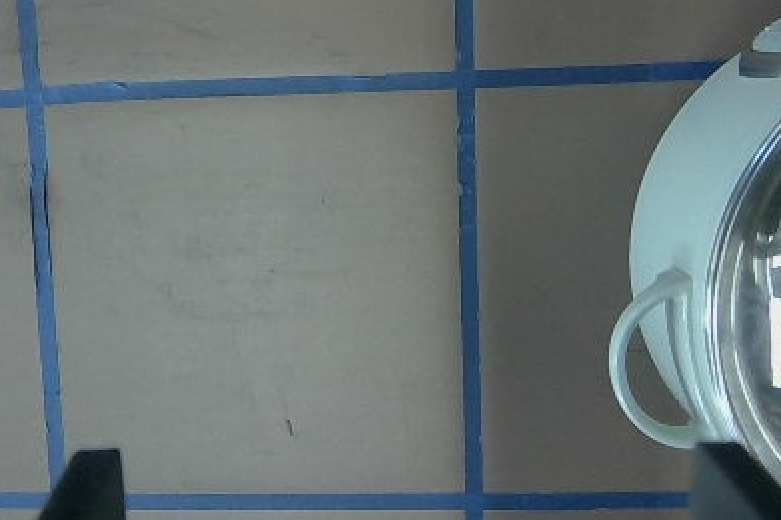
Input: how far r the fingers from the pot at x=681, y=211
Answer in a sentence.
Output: The separation between the fingertips and the pot at x=681, y=211 measures 27.6 cm.
